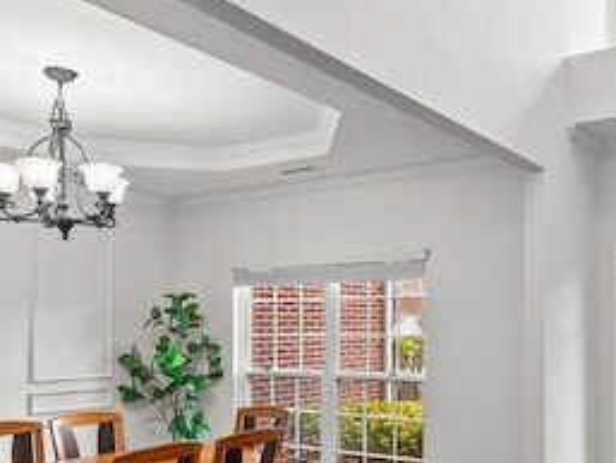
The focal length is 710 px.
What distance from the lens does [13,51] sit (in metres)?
3.61

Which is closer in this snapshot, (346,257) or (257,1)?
(257,1)

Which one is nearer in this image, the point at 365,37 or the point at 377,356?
the point at 365,37

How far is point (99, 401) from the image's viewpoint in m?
5.68

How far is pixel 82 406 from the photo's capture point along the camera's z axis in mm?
5560

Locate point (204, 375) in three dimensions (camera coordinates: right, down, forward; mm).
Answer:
(-785, 1160, 5766)

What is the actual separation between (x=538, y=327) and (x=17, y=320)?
11.7 feet

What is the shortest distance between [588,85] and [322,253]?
2184 mm

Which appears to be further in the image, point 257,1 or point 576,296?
point 576,296

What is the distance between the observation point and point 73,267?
18.4 feet

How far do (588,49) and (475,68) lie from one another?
5.40 feet

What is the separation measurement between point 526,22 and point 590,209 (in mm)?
1272

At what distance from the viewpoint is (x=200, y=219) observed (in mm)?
6093

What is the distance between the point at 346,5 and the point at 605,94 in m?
2.13

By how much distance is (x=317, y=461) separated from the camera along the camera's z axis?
5192 millimetres

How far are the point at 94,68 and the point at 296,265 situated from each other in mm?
2106

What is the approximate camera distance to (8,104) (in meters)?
4.40

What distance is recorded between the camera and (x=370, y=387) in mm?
4982

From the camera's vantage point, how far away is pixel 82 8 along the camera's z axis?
312cm

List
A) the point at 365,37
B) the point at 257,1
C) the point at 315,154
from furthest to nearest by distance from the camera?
the point at 315,154 > the point at 365,37 > the point at 257,1

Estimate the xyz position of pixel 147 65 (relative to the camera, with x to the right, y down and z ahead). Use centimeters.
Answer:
(-72, -76, 373)

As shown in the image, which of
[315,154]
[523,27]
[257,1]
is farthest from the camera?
[315,154]

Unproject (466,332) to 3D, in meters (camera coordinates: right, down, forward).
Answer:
(1.03, 0.65, 4.44)
